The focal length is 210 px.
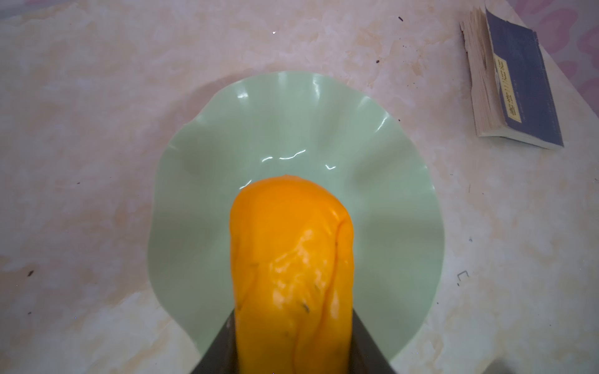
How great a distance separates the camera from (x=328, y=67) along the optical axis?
26.6 cm

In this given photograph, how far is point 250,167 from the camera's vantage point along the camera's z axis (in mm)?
207

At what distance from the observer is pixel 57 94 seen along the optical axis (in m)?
0.210

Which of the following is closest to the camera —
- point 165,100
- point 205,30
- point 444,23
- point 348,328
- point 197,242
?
point 348,328

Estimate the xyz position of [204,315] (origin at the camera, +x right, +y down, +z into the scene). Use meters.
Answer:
(-0.057, 0.078, 0.136)

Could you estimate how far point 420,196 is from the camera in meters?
0.185

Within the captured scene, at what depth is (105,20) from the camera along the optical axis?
235 millimetres

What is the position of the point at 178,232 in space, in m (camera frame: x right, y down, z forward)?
(-0.082, 0.031, 0.150)

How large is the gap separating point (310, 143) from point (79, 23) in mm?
281

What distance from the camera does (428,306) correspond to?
6.30 inches

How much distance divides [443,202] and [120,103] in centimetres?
37.2

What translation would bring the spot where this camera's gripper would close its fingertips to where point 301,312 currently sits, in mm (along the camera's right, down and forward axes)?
(4, -15, -30)

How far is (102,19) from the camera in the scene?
0.235 metres

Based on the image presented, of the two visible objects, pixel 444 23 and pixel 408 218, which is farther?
pixel 444 23

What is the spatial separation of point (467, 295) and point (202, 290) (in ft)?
0.888

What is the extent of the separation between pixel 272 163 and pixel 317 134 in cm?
5.3

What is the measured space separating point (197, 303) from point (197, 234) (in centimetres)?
4.6

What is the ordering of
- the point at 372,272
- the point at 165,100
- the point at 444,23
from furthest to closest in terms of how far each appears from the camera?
the point at 444,23 > the point at 165,100 > the point at 372,272

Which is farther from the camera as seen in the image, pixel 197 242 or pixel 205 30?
pixel 205 30

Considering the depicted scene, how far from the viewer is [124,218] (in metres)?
0.195

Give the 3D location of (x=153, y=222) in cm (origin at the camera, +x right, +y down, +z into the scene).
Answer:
(-9.1, 2.2, 13.7)

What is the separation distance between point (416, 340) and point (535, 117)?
312 mm

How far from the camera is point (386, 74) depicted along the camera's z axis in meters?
0.278

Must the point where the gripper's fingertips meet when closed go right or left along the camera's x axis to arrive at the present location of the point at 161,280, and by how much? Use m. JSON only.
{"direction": "left", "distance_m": 0.086}

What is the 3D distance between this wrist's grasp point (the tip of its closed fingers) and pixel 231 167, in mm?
131

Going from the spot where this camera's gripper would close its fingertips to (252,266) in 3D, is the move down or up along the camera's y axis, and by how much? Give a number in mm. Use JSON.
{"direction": "up", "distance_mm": 27}

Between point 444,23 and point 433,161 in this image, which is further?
point 444,23
